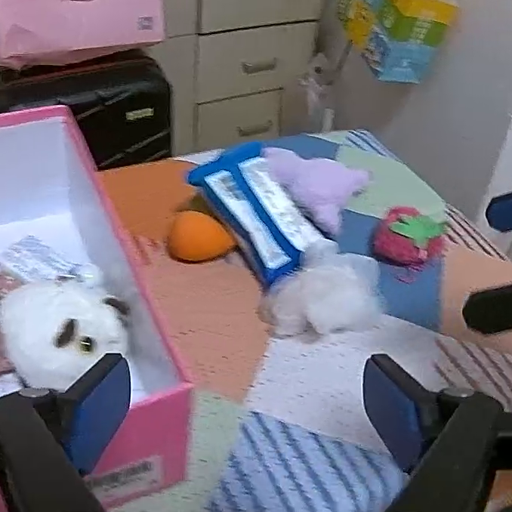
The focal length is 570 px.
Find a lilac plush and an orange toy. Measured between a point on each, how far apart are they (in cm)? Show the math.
Lilac plush: pixel (322, 183), depth ≈ 50.9 cm
Orange toy: pixel (197, 236), depth ≈ 45.3 cm
Difference across the image ≈ 11.9 cm
Depth difference = 50.9 - 45.3 = 5.6 cm
Straight-line distance = √(difference across the image² + depth difference²) = √(11.9² + 5.6²) = 13.2 cm
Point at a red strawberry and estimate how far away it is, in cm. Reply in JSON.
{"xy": [408, 240], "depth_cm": 46.5}
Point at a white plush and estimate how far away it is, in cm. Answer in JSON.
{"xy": [65, 331], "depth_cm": 32.0}
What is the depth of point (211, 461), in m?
0.333
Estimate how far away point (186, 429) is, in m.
0.269
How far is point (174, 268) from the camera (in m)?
0.462
